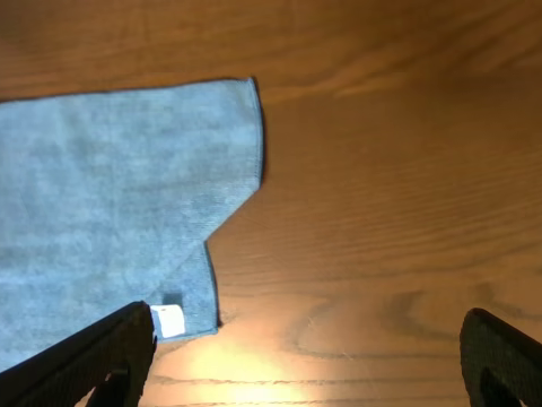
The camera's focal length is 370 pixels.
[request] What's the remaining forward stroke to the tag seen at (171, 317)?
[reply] 18.9 cm
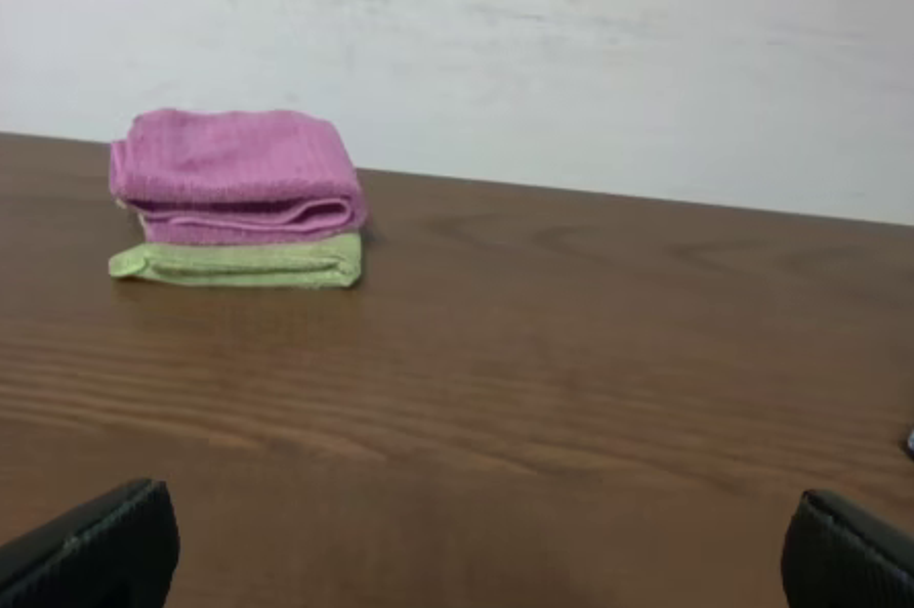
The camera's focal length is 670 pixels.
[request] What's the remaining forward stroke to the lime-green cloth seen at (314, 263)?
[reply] 32.9 cm
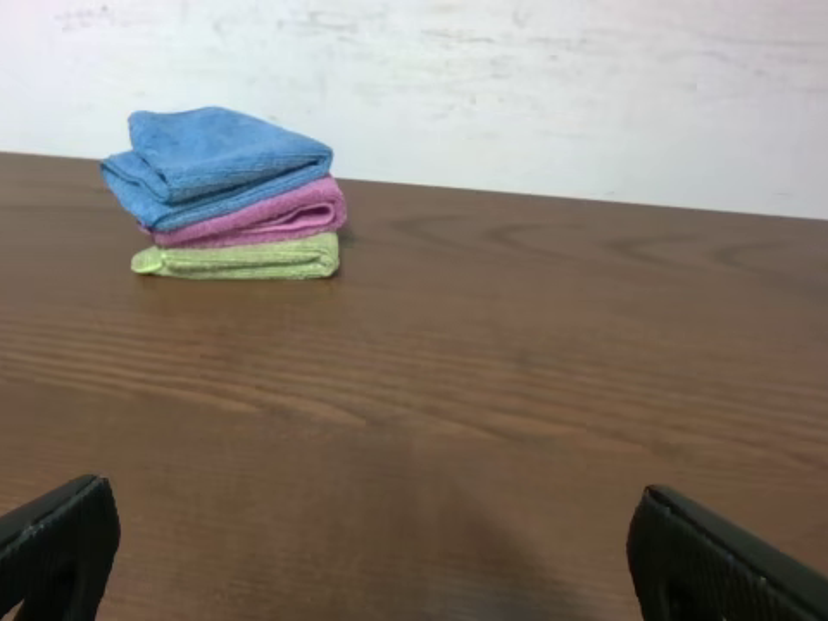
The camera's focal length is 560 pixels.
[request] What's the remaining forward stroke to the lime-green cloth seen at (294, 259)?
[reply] 33.3 cm
